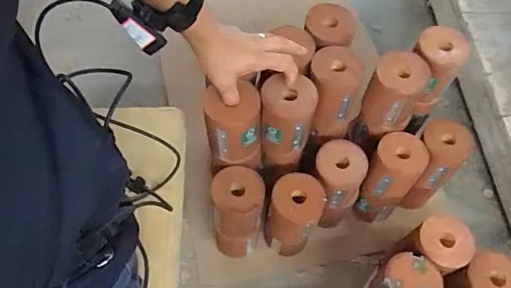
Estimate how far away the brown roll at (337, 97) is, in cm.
72.5
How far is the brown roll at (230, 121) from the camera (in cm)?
66.7
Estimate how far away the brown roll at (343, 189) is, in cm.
77.7
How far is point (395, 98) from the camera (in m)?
0.69
